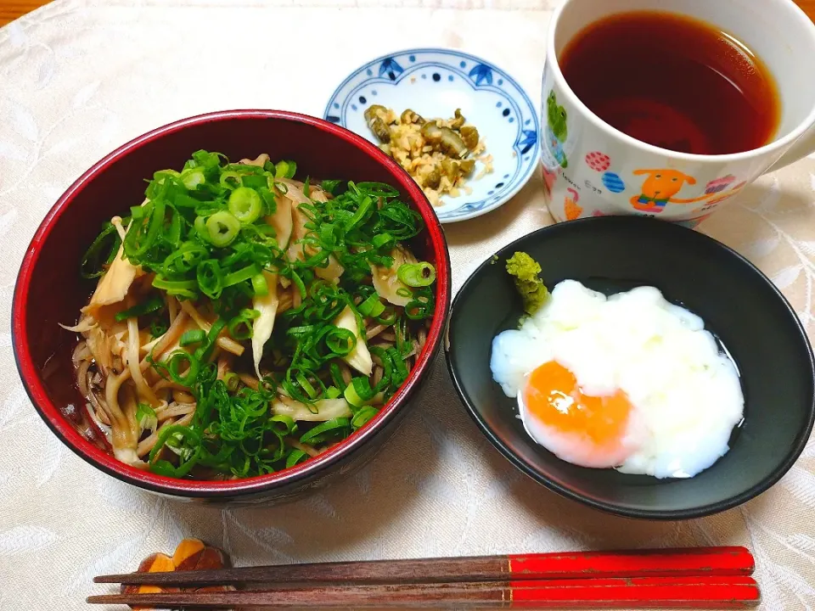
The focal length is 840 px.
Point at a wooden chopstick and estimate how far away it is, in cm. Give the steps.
Position in the image: (465, 567)
Opposite edges: (98, 582), (750, 562)
Size in pixels = sqrt((750 - 98)^2 + (582 - 562)^2) = 652 px
Real size ≈ 21.6 cm
Depth = focal length * real size / size in pixels = 840 * 21.6 / 652 = 27.8 cm
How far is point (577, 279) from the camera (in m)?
0.329
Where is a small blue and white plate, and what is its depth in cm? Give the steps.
Position in the image: (440, 99)
Opposite edges: (362, 67), (536, 164)
Size in pixels = sqrt((536 - 362)^2 + (164 - 67)^2) = 199 px
Real size ≈ 8.9 cm
Depth = focal length * real size / size in pixels = 840 * 8.9 / 199 = 37.6 cm
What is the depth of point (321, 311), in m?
0.268
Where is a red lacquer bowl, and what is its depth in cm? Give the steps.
Position in the image: (120, 192)
Opposite edges: (15, 344), (426, 198)
Size in pixels = sqrt((426 - 15)^2 + (344 - 198)^2) = 436 px
Real size ≈ 14.5 cm
Depth = focal length * real size / size in pixels = 840 * 14.5 / 436 = 27.9 cm
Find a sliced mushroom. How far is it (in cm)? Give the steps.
Position in the image: (264, 319)
Opposite edges: (257, 378), (272, 273)
Size in pixels = sqrt((272 - 257)^2 + (378 - 273)^2) = 106 px
Real size ≈ 3.2 cm
Depth = focal length * real size / size in pixels = 840 * 3.2 / 106 = 25.4 cm
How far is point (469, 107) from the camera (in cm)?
37.9
